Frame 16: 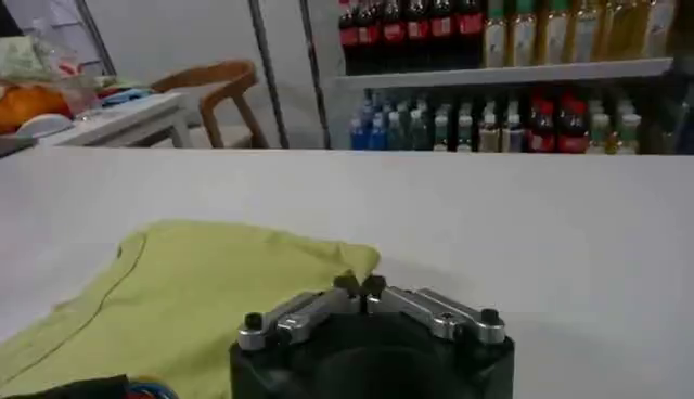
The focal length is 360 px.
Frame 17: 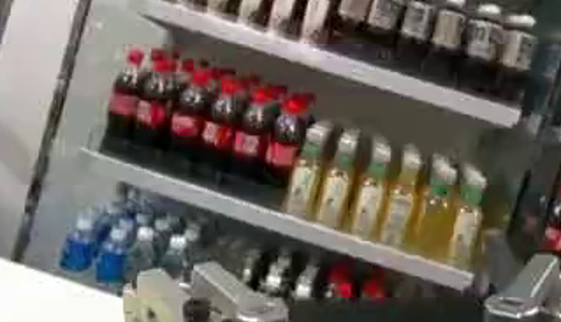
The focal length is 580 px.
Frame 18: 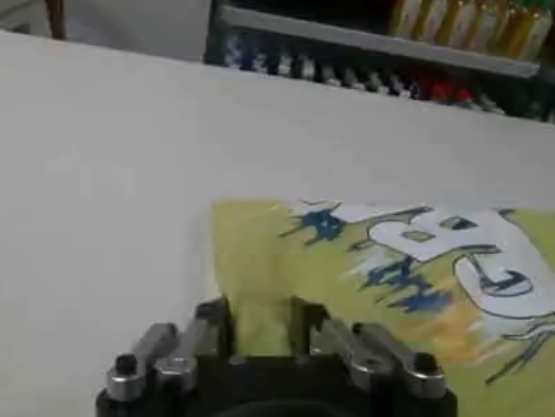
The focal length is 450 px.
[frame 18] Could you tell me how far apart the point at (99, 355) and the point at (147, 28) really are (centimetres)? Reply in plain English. Measured in 3D, the distance from the point at (99, 355) to the point at (147, 28) is 178.7 cm.
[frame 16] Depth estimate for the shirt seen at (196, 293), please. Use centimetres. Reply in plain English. The shirt seen at (196, 293) sits 27.9 cm from the camera.
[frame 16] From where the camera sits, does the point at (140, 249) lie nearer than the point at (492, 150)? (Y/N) Y
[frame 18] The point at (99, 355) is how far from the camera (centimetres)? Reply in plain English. The point at (99, 355) sits 19.4 cm from the camera.
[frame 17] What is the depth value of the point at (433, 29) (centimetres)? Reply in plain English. In camera coordinates, the point at (433, 29) has a depth of 121.2 cm.
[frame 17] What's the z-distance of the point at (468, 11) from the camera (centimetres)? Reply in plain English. The range from the camera to the point at (468, 11) is 119.9 cm.
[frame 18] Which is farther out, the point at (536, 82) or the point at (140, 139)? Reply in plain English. Measured from the camera, the farther of the point at (536, 82) and the point at (140, 139) is the point at (536, 82).
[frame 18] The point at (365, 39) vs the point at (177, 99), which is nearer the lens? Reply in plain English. Between the point at (177, 99) and the point at (365, 39), the nearer to the camera turns out to be the point at (177, 99).
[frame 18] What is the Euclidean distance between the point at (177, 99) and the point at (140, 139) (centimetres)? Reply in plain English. From the point at (177, 99) to the point at (140, 139) it is 9.9 cm.
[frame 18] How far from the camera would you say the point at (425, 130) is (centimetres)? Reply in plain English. In camera coordinates, the point at (425, 130) has a depth of 51.1 cm.
